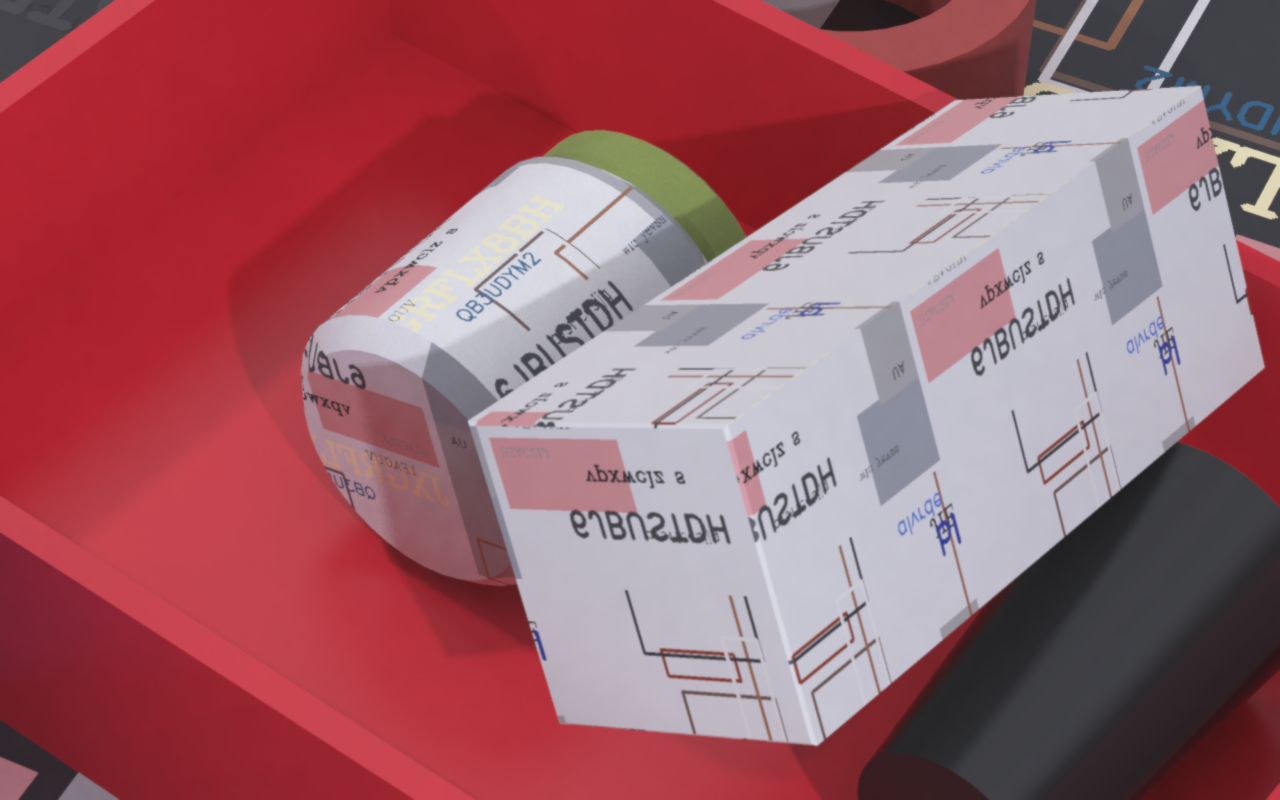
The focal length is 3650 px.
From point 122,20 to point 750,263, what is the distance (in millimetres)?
210

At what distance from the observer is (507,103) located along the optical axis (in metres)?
1.04

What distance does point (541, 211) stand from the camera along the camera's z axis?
2.922 feet

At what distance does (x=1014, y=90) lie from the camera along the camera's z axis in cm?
102.6

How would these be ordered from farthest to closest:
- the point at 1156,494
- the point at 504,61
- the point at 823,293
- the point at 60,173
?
the point at 504,61 > the point at 60,173 > the point at 1156,494 > the point at 823,293

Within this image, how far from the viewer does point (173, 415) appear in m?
0.95

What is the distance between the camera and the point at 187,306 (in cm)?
97.8

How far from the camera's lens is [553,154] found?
92.3 cm

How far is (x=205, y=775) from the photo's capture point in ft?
2.72

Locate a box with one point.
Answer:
[869,414]

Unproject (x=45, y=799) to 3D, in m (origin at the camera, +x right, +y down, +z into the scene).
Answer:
(-0.141, 0.095, 0.865)

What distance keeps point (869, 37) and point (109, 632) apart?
29.4cm

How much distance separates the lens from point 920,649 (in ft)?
2.57

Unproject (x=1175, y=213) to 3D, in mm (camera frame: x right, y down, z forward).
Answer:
(126, -44, 859)

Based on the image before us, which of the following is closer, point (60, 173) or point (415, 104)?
point (60, 173)

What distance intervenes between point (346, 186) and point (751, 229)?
11.3 centimetres

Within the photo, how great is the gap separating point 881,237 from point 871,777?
0.400 feet

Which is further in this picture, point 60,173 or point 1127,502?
point 60,173
